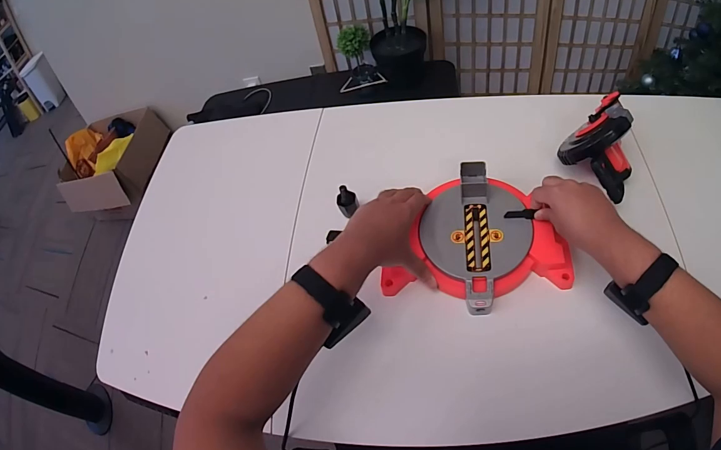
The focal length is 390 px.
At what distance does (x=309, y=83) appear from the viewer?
1312 mm

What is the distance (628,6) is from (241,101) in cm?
141.3

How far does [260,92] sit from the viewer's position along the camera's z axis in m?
1.32

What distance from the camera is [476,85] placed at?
51.50 inches

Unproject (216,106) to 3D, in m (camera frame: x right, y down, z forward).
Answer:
(-0.549, -0.407, 1.296)

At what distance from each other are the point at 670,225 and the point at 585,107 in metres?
0.29

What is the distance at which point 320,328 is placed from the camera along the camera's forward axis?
37.6 centimetres

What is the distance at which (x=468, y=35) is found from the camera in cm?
114.1

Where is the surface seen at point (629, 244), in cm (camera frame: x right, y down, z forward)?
(27.1, 2.7, 32.4)

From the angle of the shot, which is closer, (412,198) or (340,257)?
(340,257)

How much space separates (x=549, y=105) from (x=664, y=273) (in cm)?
44.5

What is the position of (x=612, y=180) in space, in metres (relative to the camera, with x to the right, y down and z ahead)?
(0.352, -0.057, 0.453)

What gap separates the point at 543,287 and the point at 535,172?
0.636 feet

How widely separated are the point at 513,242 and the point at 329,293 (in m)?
0.25

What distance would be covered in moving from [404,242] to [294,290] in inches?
5.73

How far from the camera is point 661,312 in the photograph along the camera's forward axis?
28.6 centimetres

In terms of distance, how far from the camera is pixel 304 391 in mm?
477

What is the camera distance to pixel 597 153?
461 mm

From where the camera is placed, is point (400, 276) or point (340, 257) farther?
point (400, 276)

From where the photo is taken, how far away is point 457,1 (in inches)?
41.43
